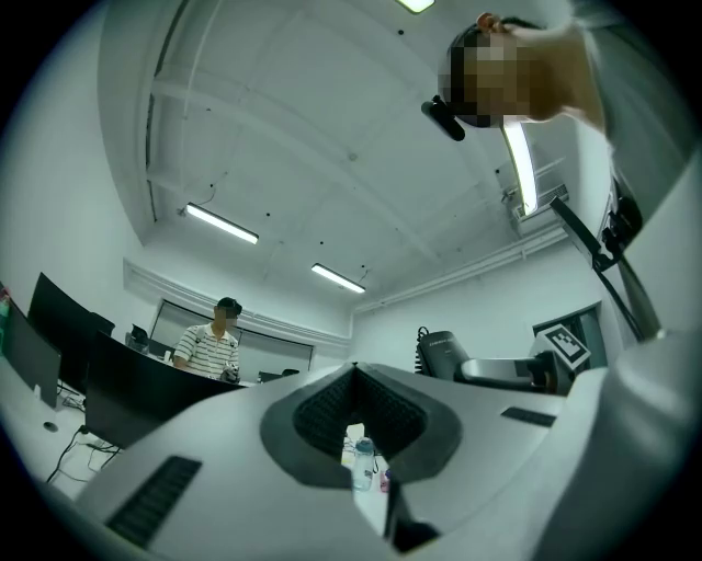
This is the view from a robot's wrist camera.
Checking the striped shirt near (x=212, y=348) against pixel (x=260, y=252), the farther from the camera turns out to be pixel (x=260, y=252).
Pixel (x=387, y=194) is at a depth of 2.1 metres.
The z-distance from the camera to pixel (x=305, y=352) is 3.8 metres.
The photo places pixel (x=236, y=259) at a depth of 3.2 metres.
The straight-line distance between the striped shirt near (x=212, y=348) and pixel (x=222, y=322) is 0.2 metres.
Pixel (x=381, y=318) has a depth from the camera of 3.9 metres.
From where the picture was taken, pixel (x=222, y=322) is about 1.1 metres away.
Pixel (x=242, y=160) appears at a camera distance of 1.7 metres.
